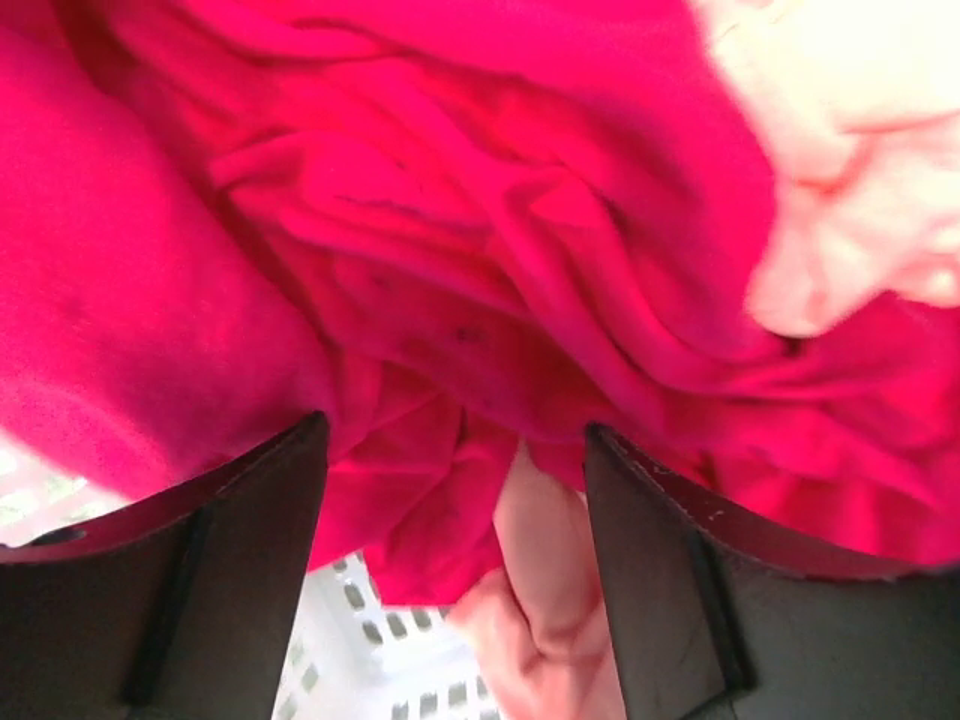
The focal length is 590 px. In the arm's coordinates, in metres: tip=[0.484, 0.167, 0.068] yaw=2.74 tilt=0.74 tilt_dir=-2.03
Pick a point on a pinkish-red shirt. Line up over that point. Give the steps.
Pinkish-red shirt: pixel (452, 225)
Where the gripper would land: (454, 417)
Offset right in the image: about -0.001 m
Offset up in the image: about 0.048 m
Image right, in the arm's axes = (cos(yaw), sin(yaw)) = (cos(2.74), sin(2.74)) = (-0.920, 0.391)
Image up, in the arm's axes = (-sin(yaw), cos(yaw)) = (-0.391, -0.920)
Move = offset right * image right + offset up * image up = -0.001 * (-0.920, 0.391) + 0.048 * (-0.391, -0.920) = (-0.018, -0.045) m
Target = tip + move = (0.484, 0.167) + (-0.018, -0.045) = (0.466, 0.122) m
Length of the move = sqrt((-0.018)^2 + (-0.045)^2) = 0.048 m
Lined up already (within 0.02 m)? 0.048 >= 0.02, so no
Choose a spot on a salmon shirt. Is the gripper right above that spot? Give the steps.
Salmon shirt: pixel (542, 606)
Where the gripper would land: (454, 417)
Offset right in the image: about 0.027 m
Offset up in the image: about -0.058 m
Image right, in the arm's axes = (cos(yaw), sin(yaw)) = (cos(2.74), sin(2.74)) = (-0.920, 0.391)
Image up, in the arm's axes = (-sin(yaw), cos(yaw)) = (-0.391, -0.920)
Move = offset right * image right + offset up * image up = 0.027 * (-0.920, 0.391) + (-0.058) * (-0.391, -0.920) = (-0.002, 0.064) m
Target = tip + move = (0.484, 0.167) + (-0.002, 0.064) = (0.482, 0.231) m
Length of the move = sqrt((-0.002)^2 + 0.064^2) = 0.064 m
Lined up (within 0.02 m)? 0.064 >= 0.02, so no
